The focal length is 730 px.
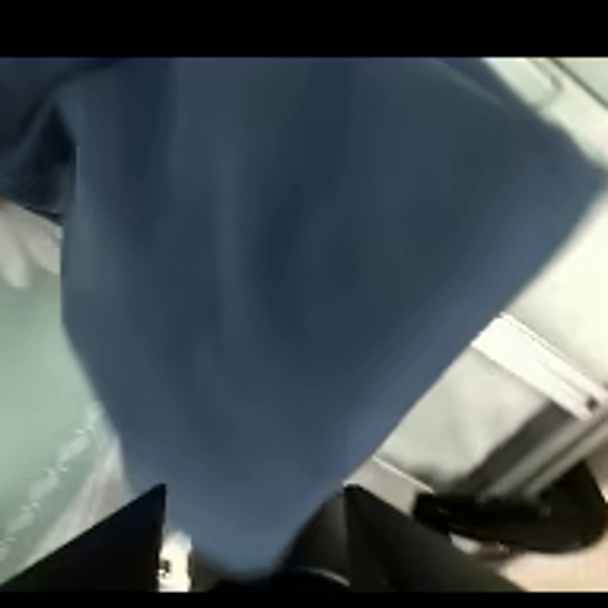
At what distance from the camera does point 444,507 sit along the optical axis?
484mm

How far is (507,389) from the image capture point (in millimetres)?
447

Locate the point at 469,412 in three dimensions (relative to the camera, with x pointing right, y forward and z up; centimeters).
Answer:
(10.2, 45.4, -6.7)

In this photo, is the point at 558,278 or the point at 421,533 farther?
the point at 558,278

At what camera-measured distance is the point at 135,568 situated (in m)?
0.15

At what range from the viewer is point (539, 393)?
1.476 ft

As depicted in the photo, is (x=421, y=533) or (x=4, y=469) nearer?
(x=421, y=533)

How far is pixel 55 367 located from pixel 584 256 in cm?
30.2

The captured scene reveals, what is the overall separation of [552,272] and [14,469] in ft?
1.12

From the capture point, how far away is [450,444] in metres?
0.47

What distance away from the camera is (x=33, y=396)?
421 mm

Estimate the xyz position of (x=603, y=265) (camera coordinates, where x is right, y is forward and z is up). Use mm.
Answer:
(162, 414, 20)

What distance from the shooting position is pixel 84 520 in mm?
463

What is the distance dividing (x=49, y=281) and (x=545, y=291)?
27.4cm

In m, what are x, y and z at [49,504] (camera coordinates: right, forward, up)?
(-0.165, 0.456, -0.130)

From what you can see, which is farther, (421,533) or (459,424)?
(459,424)

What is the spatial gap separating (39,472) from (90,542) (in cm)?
32.7

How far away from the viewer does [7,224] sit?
0.38m

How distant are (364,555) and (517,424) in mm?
314

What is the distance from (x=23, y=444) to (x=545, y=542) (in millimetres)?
347

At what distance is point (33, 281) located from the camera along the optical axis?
0.39m
